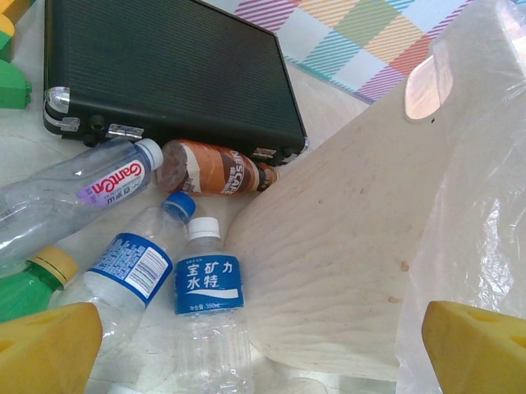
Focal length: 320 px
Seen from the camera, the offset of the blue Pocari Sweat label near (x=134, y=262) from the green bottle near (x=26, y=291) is 60 mm to the right, 13 mm up and 35 mm forward.
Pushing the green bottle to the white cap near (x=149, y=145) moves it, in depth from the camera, farther
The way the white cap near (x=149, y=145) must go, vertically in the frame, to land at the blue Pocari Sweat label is down.
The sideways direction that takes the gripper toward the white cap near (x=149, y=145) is left.
